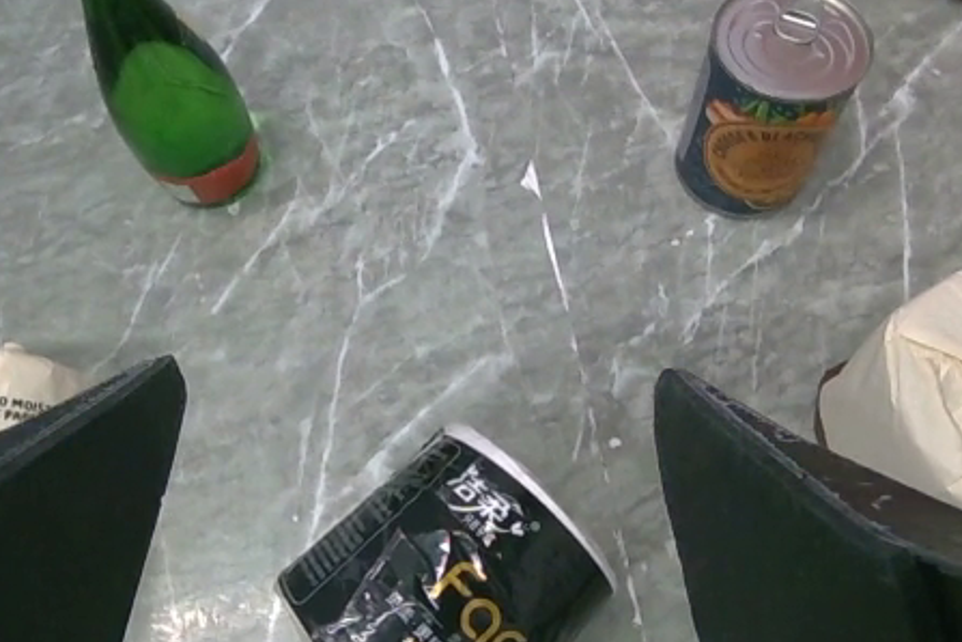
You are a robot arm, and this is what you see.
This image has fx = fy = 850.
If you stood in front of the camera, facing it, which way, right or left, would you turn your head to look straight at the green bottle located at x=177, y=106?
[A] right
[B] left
[A] right

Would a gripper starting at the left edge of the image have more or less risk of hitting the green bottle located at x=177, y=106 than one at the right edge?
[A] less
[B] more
[B] more

